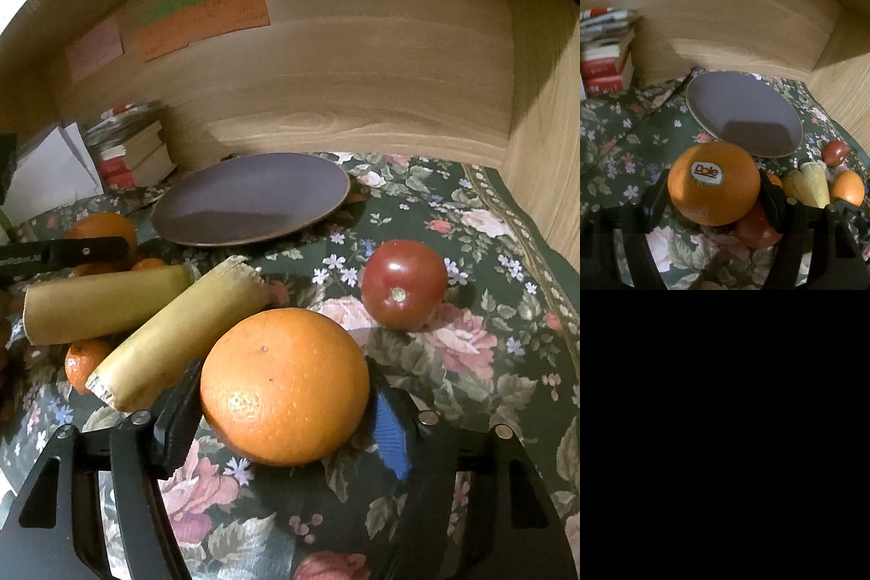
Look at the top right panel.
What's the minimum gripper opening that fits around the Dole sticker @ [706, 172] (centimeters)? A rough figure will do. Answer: 2 centimeters
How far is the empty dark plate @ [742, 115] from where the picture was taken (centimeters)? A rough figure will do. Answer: 22 centimeters
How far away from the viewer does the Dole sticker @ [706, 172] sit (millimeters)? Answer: 85 millimeters
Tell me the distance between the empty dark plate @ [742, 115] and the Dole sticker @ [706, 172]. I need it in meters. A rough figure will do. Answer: 0.15 meters
